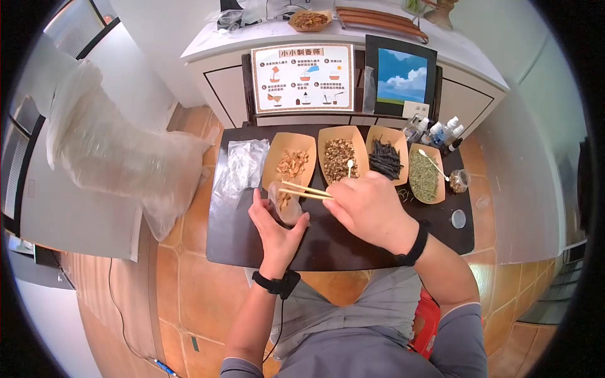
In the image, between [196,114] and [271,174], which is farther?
[196,114]

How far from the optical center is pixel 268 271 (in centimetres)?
36.4

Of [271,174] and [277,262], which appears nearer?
[277,262]

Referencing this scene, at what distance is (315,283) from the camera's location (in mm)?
970

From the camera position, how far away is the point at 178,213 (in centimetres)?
105.6

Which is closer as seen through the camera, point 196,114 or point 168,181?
point 168,181

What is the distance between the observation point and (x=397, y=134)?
0.477 meters

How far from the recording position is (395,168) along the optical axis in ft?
1.493

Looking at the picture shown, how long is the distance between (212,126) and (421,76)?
4.208ft

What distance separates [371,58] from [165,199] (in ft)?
3.725

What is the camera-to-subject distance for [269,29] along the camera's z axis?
1.415 ft

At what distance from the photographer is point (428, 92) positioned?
0.451 metres

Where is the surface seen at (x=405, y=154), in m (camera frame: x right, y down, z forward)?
(0.290, -0.086, 0.457)

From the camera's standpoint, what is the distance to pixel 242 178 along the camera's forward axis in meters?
0.474

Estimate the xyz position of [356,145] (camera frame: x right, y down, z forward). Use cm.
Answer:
(15.6, -10.5, 48.1)

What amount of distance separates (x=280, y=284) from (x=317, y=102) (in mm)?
493

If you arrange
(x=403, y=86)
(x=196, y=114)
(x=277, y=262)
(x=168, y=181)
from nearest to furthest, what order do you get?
(x=277, y=262), (x=403, y=86), (x=168, y=181), (x=196, y=114)

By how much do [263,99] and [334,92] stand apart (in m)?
0.210

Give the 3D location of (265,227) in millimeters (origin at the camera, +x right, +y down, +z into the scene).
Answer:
(-63, 83, 381)

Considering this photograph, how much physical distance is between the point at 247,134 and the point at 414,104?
31.43 inches

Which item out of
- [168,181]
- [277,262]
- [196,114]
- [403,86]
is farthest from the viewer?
[196,114]

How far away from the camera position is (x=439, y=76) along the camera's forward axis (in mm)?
414

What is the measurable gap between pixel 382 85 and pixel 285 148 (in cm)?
34.2
